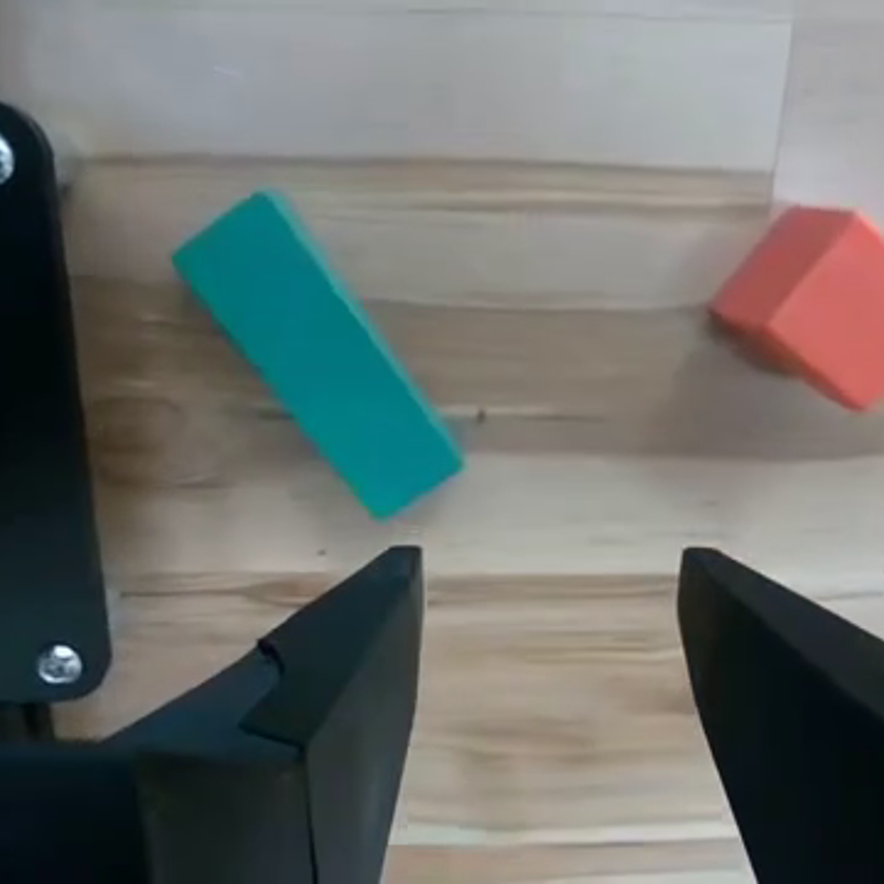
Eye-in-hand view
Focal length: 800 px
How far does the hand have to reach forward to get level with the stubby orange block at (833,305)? Approx. 0.06 m.
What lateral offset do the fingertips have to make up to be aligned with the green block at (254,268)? Estimate: 0.06 m to the left.
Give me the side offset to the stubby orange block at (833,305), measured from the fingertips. Approximately 0.06 m to the right.
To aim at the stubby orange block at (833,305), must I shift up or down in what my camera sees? Camera frame says up.
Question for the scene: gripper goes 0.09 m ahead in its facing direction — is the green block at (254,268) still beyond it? nope
